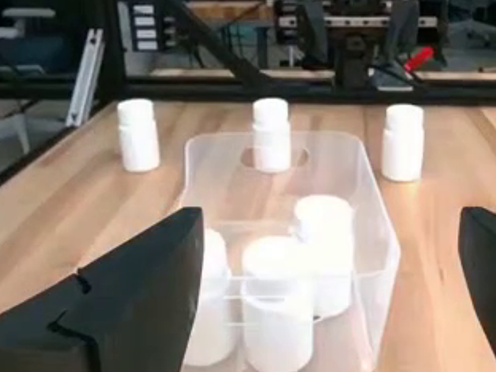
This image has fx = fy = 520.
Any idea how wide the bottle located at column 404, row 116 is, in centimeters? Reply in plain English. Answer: The bottle located at column 404, row 116 has a width of 3.8 cm.
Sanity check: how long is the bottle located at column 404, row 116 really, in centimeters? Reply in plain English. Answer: From one end to the other, the bottle located at column 404, row 116 is roughly 7.5 cm.
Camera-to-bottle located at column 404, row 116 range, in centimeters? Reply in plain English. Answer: The bottle located at column 404, row 116 is at a depth of 49.7 cm.
